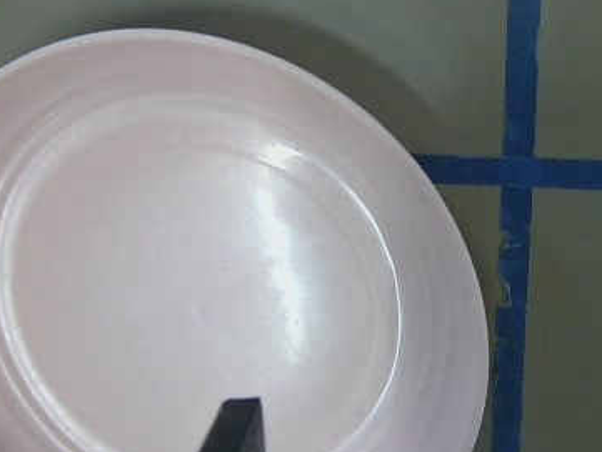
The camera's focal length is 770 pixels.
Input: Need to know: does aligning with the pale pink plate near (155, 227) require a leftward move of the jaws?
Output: Yes
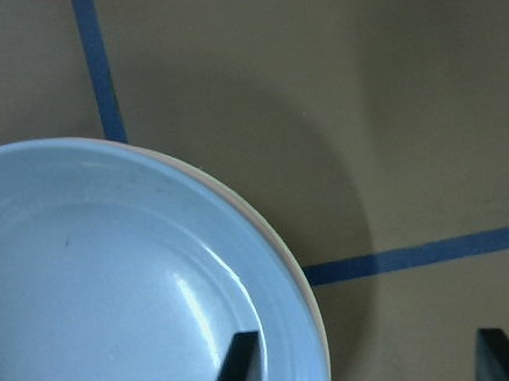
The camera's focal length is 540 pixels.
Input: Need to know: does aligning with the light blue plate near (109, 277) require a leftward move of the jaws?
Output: Yes
